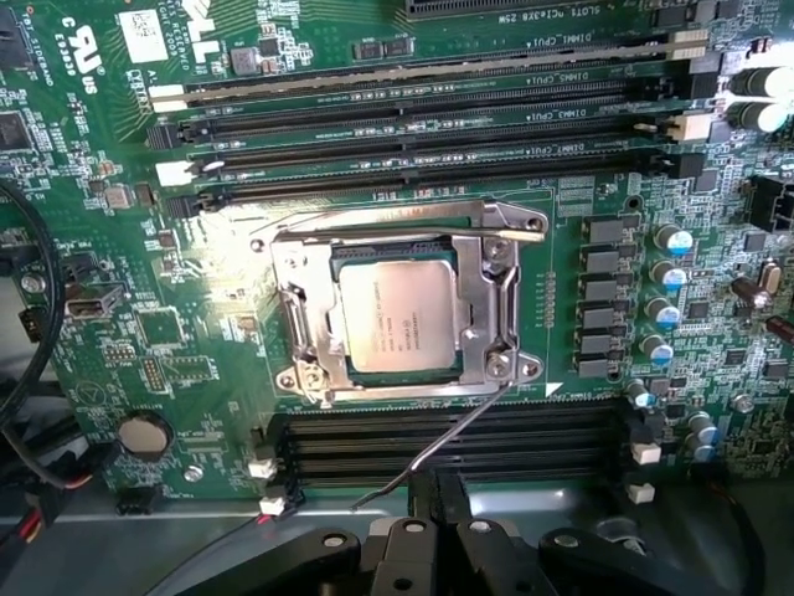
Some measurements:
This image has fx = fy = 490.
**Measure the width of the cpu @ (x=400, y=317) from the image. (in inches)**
approximately 1.5 inches

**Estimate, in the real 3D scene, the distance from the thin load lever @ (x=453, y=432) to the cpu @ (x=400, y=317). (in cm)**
approximately 5.5 centimeters

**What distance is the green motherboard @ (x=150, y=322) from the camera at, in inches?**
approximately 7.4 inches

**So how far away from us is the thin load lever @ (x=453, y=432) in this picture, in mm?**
approximately 193 millimeters

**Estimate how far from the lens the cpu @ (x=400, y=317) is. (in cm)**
approximately 17.2 centimeters

